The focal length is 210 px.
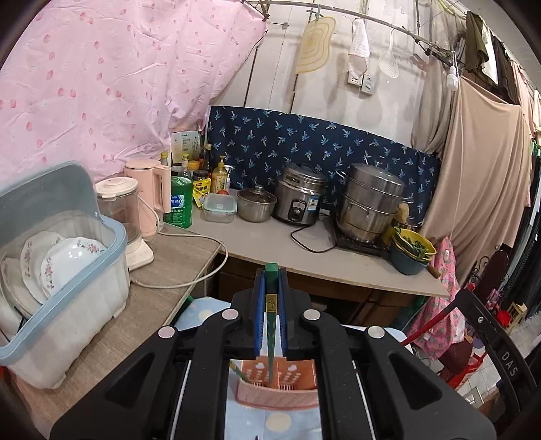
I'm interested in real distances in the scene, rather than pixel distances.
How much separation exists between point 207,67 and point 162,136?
406 mm

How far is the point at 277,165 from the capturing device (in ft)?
3.853

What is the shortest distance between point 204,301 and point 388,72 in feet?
4.275

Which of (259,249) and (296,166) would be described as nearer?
(259,249)

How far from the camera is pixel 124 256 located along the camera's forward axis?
0.331 m

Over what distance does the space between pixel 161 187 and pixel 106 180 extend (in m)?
0.191

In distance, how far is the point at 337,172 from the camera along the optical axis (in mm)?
1117

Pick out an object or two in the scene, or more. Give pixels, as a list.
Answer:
- dark green chopstick (271, 325)

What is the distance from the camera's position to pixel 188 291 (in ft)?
1.555

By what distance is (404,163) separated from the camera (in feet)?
3.355

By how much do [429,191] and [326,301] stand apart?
0.945m

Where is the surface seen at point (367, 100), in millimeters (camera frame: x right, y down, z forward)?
(581, -722, 1018)

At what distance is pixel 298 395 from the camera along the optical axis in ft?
0.796

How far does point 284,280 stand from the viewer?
0.358 feet

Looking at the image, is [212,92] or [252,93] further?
[252,93]

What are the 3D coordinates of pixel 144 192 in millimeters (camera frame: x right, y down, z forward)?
(-390, -85, 554)

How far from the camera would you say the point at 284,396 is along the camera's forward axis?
245mm

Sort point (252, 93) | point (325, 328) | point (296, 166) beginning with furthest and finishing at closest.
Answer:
point (252, 93) > point (296, 166) > point (325, 328)
